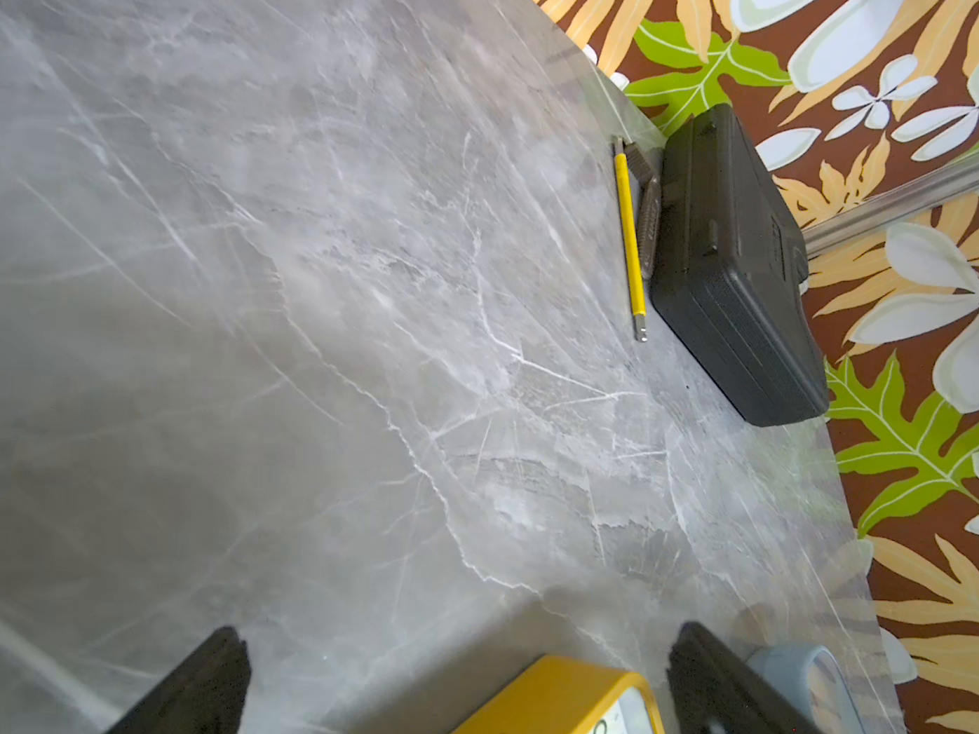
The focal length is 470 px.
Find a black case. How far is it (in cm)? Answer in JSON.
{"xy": [728, 271], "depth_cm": 33.3}
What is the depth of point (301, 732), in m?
0.142
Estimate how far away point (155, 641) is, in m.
0.125
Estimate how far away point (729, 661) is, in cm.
8.1
